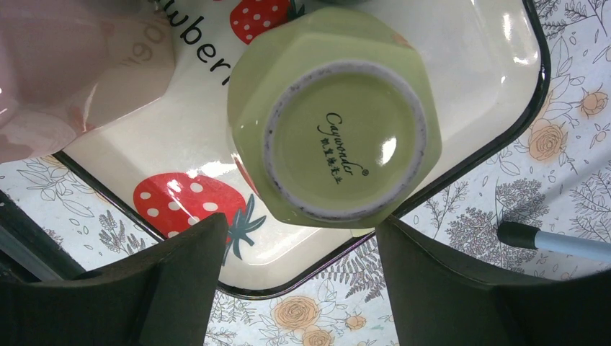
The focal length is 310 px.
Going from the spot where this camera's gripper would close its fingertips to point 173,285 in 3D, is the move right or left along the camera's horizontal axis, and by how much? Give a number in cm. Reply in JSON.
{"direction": "left", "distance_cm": 3.6}

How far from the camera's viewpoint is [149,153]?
0.194 meters

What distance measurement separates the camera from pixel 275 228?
225mm

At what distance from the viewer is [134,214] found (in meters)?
0.195

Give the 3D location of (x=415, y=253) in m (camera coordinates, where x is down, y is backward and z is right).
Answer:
(0.024, -0.098, 0.034)

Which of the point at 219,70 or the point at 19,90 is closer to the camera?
the point at 19,90

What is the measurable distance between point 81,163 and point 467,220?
0.275 m

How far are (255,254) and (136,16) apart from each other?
16.6 cm

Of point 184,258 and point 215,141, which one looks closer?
point 184,258

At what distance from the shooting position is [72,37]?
88mm

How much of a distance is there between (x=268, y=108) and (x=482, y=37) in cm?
16.4

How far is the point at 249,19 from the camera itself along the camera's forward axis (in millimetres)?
171

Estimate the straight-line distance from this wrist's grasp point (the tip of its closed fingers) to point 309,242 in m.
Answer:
0.087

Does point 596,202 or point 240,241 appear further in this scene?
point 596,202

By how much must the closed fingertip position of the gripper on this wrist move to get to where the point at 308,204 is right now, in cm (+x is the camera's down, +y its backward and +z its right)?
(-0.9, 4.5, 0.3)

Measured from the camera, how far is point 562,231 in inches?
10.36

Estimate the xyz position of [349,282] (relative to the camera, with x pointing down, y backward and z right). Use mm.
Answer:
(88, -259, 35)

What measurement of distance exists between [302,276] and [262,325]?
0.251ft

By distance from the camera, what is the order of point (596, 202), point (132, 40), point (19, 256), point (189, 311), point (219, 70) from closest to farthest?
1. point (189, 311)
2. point (132, 40)
3. point (219, 70)
4. point (19, 256)
5. point (596, 202)

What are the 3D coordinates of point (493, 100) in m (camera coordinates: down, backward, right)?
(-0.050, -0.202, 0.123)

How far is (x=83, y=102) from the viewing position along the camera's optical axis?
0.328ft

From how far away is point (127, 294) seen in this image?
0.066 m

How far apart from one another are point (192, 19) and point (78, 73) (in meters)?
0.095

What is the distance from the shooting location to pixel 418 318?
0.096 metres

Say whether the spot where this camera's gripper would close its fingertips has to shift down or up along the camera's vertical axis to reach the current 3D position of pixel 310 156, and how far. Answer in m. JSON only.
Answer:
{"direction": "up", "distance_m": 0.025}

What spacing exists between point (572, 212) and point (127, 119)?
344 mm

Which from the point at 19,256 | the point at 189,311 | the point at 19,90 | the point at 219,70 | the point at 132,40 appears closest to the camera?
the point at 19,90
